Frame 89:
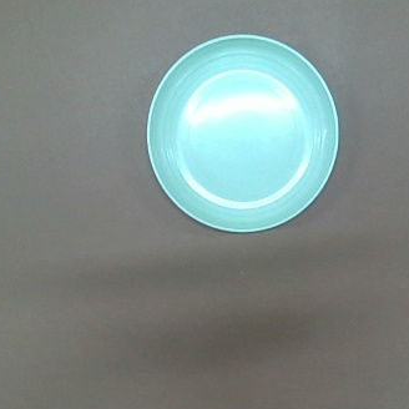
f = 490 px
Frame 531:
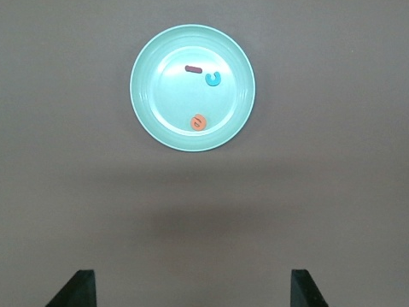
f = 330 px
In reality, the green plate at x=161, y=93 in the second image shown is 7.7 in wide.
